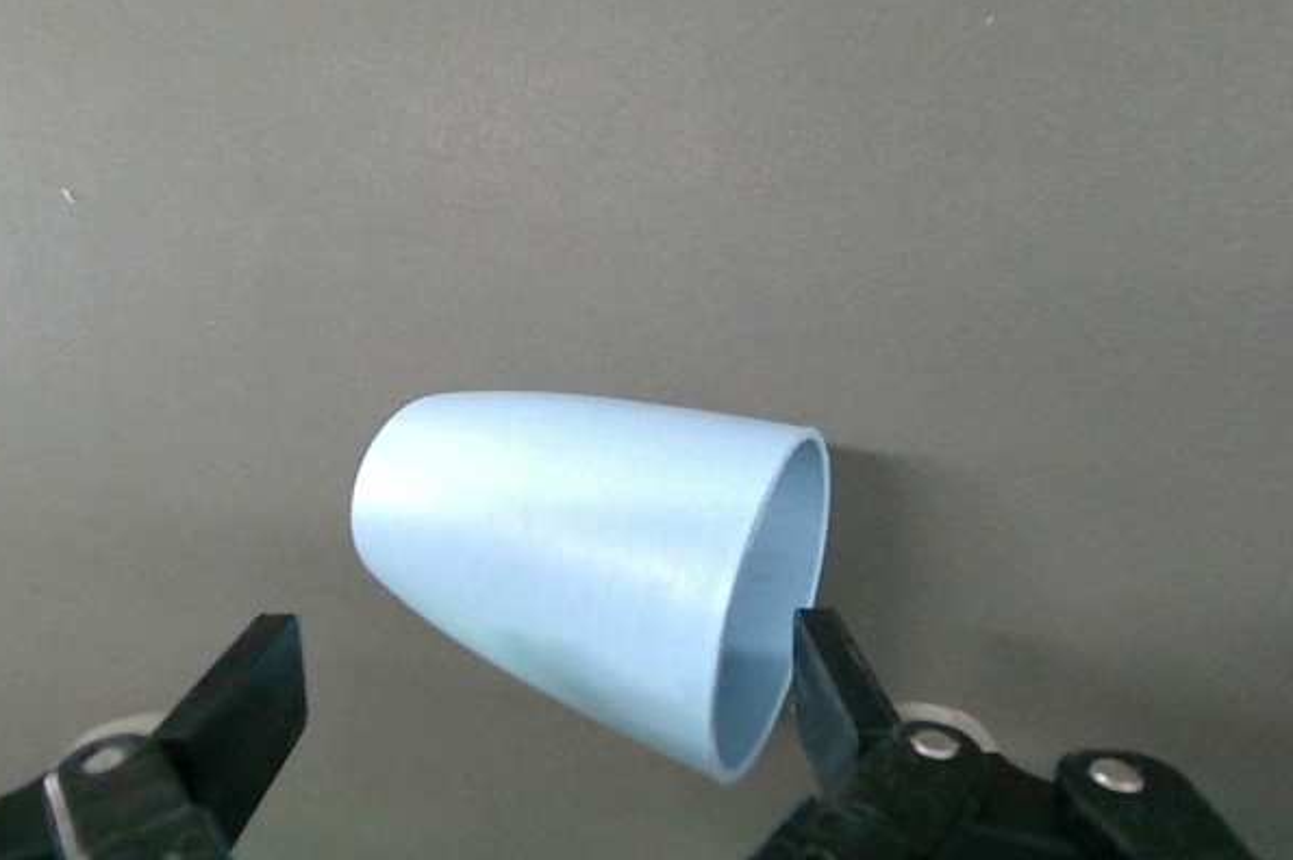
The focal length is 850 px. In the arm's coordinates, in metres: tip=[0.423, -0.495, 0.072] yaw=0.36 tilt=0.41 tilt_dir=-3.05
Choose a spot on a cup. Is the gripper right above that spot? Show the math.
Cup: pixel (579, 589)
Spot straight below the gripper: (565, 656)
Gap right in the picture ≈ 0.004 m
Gap up in the picture ≈ 0.014 m
Picture right, in the arm's axes = (cos(yaw), sin(yaw)) = (cos(0.36), sin(0.36)) = (0.936, 0.352)
Picture up, in the arm's axes = (-sin(yaw), cos(yaw)) = (-0.352, 0.936)
Move = gap right × picture right + gap up × picture up = 0.004 × (0.936, 0.352) + 0.014 × (-0.352, 0.936) = (-0.001, 0.015) m
Goal = tip + move = (0.423, -0.495) + (-0.001, 0.015) = (0.422, -0.480) m
Distance to move = √((-0.001)² + 0.015²) = 0.015 m
Lined up (within 0.02 m)? 0.015 < 0.02, so yes
